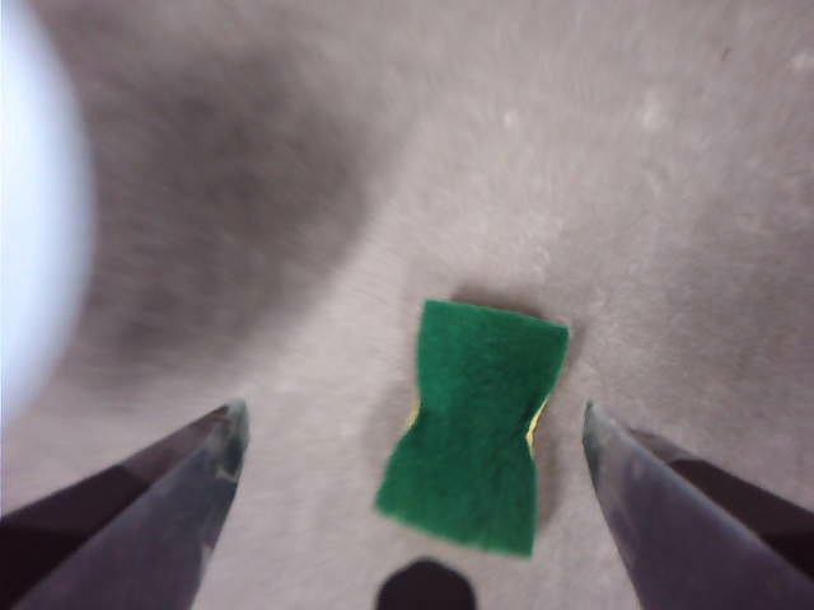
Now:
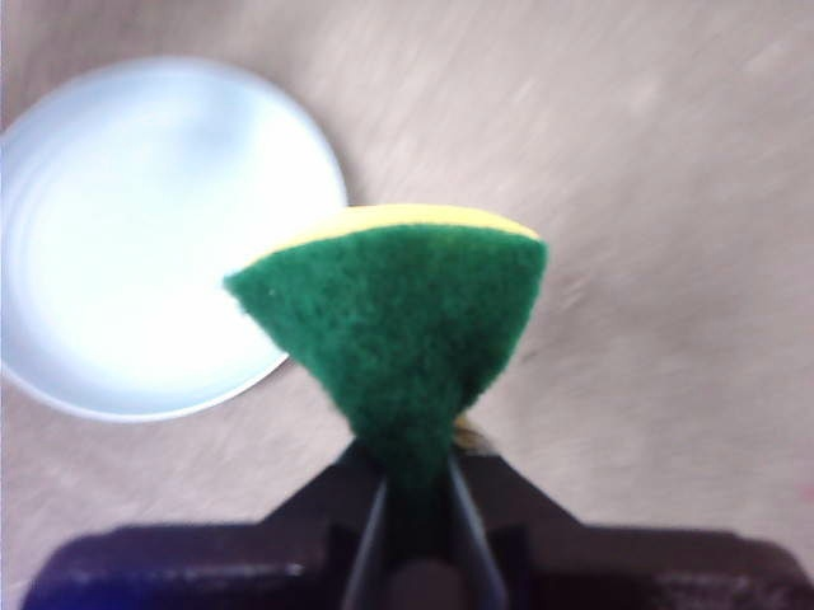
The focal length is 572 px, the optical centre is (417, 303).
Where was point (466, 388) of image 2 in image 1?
on the gripper
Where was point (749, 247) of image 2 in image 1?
[785, 298]
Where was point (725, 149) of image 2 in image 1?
[757, 182]
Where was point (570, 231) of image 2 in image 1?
[568, 281]
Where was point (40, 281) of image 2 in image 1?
[21, 337]
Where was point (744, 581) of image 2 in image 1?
on the gripper
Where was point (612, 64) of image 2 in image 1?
[623, 89]
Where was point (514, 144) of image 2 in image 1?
[508, 183]
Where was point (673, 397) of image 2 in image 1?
hidden
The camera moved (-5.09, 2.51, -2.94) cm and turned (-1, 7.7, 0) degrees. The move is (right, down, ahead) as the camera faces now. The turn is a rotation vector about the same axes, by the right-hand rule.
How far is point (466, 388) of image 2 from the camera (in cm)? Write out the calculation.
In image 1: it moves with the camera, so can't triangulate
Depth by eye ≈ 10.0 cm
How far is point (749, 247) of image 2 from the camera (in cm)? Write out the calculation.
In image 1: (785, 298)
Lens distortion: small
With the camera's turn undone = (785, 298) rotated by (1, -7.7, 0) degrees = (684, 289)
Parallax in x = 684 - 749 = -65 px
Pixels from centre = 684 - 417 = 267 px
Depth = (focal length × move right - pixels from centre × move ahead) / parallax = (572 × (-5.09) - 267 × (-2.94)) / (-65) = (-2911.48 - (-784.98)) / (-65) = -2126.5 / (-65) = 32.7 cm
